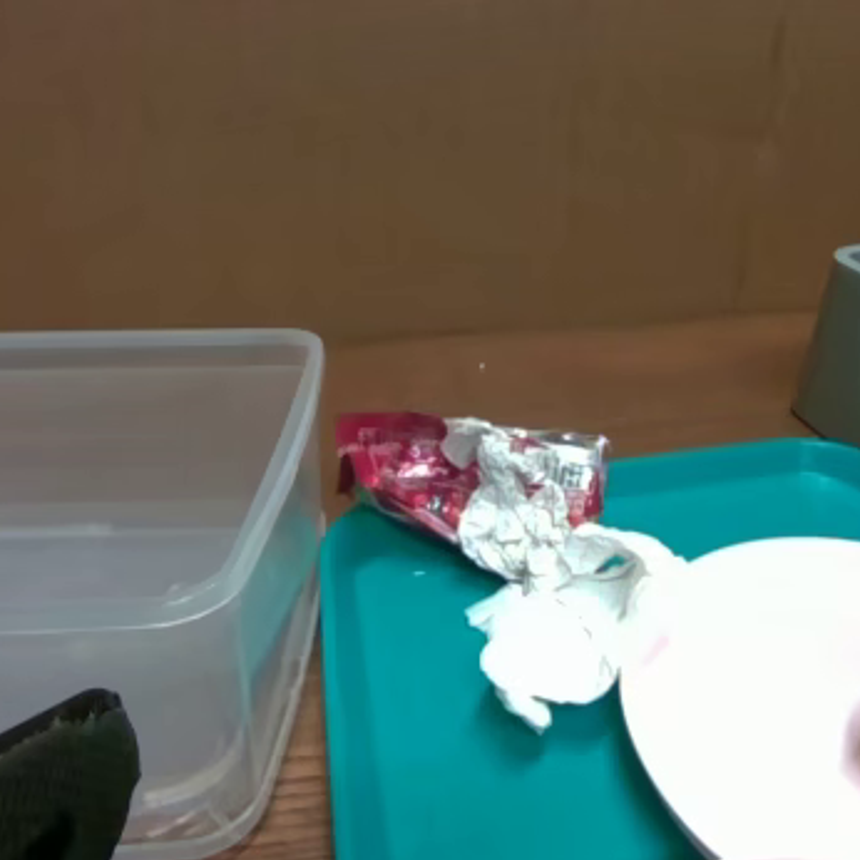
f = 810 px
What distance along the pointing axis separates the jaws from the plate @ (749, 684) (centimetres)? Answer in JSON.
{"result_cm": 17.1}

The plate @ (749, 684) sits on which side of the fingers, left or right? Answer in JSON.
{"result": "right"}

